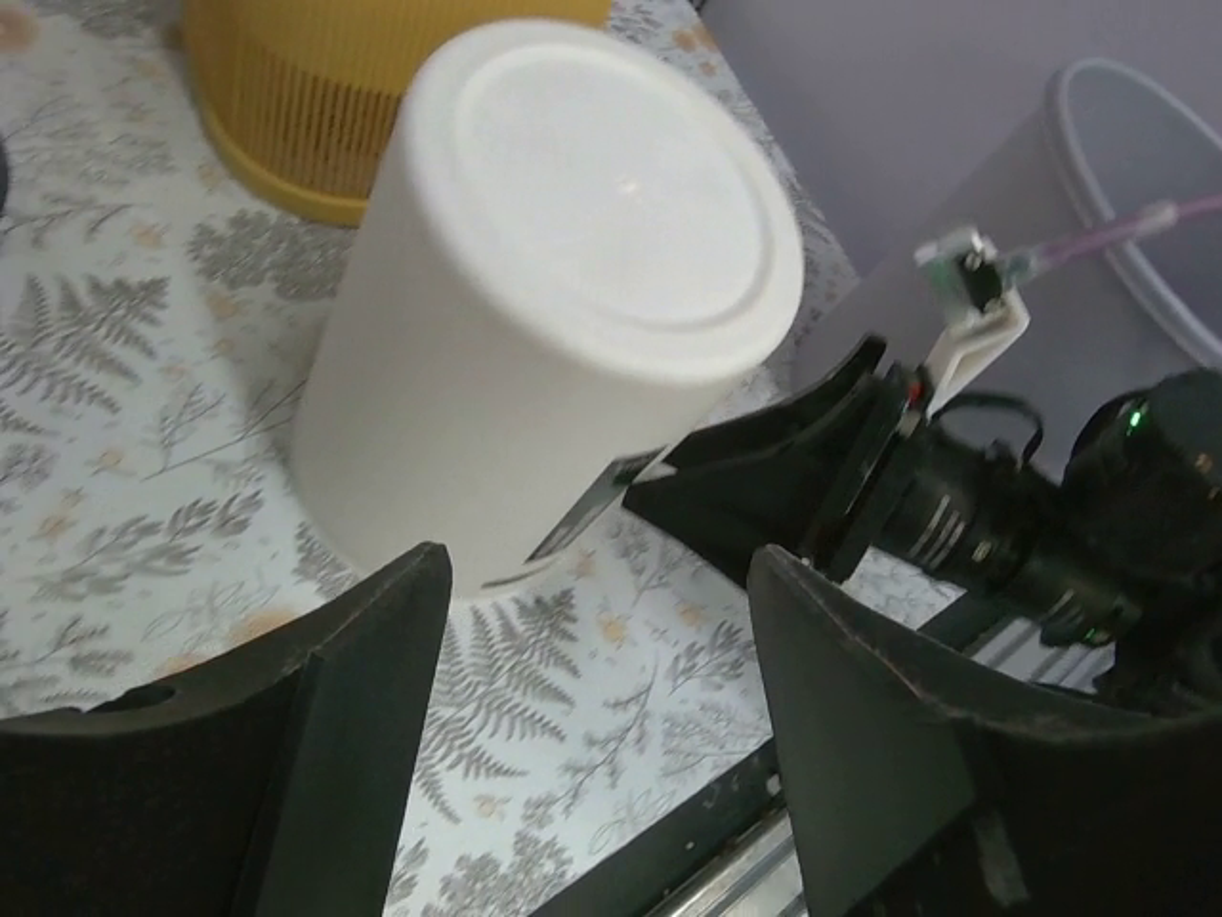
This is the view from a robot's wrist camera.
Tell me if the white container at pixel [575, 268] would slide into a 0.08 metres opening without touching the sides. Answer in JSON. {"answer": false}
Looking at this picture, how long is the white container at pixel [575, 268]? (in m) Answer in JSON. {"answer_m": 0.270}
which one closer to camera, the white container at pixel [575, 268] or the yellow basket? Answer in JSON. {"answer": "white container"}
Estimate the real-world distance between the white container at pixel [575, 268] and the yellow basket at pixel [302, 81]. (in m) Answer in JSON. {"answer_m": 0.283}
